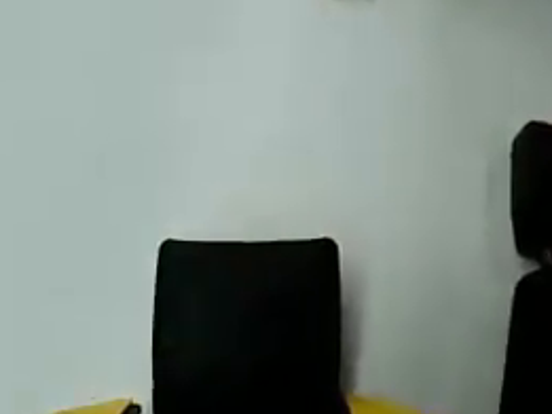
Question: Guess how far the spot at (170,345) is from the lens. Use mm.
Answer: The camera is 104 mm from the spot at (170,345).

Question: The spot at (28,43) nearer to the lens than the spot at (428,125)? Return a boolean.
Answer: false

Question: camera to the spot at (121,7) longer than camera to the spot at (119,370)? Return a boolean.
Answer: true

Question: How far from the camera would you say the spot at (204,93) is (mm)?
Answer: The camera is 188 mm from the spot at (204,93).

